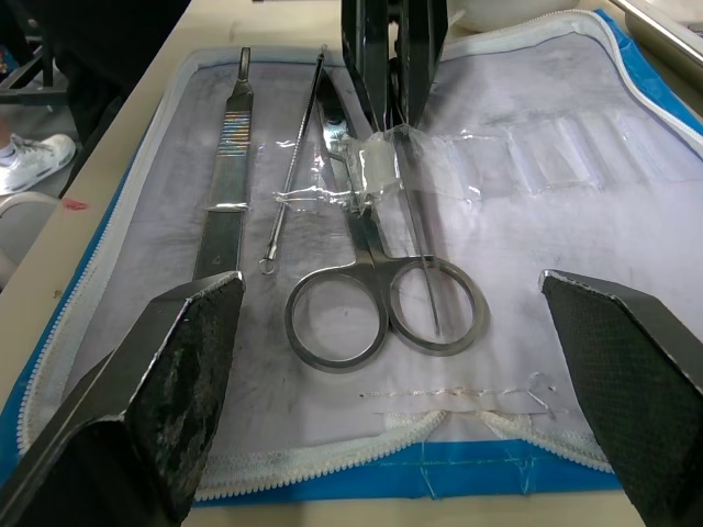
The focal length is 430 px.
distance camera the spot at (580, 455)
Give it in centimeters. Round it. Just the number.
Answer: 8
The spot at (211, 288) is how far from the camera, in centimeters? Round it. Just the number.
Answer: 9
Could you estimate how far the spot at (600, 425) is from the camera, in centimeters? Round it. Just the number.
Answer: 8
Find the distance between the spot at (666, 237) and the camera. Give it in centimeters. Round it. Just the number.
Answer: 11
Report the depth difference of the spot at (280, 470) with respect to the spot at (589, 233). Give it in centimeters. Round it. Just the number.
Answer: -3
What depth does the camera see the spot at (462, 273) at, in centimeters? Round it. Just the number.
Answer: 10
